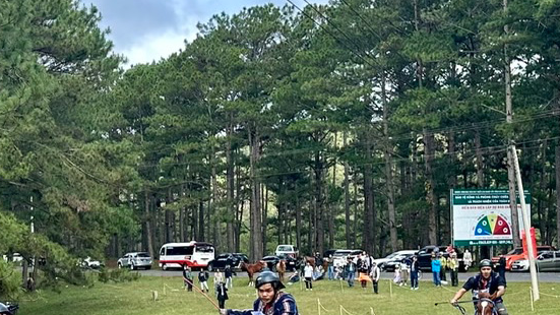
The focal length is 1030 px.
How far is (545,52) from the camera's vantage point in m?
64.5

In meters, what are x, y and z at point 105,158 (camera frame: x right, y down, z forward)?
(-8.49, 0.02, 49.29)

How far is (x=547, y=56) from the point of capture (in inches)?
2558

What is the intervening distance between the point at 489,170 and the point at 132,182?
116 ft

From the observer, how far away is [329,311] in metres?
40.2

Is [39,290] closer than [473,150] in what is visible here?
Yes

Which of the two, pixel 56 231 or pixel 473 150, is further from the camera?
pixel 473 150

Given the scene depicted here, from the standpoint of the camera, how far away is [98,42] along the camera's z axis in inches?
2127

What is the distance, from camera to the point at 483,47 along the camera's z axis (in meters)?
64.9

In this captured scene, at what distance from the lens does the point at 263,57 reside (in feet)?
255

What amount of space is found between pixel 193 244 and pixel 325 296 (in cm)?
3054

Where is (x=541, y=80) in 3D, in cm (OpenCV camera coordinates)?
(1734, -509, 7032)

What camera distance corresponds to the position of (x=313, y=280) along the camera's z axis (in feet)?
189

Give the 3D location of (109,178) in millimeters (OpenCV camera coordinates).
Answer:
(-7959, 969, 47321)

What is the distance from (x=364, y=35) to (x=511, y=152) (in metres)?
32.1

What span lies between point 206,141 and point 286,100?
23.2 ft

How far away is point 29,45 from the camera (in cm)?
3241

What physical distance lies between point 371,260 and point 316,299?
13.7 meters

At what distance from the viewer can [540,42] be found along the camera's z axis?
6372cm

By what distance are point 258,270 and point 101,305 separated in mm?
40439
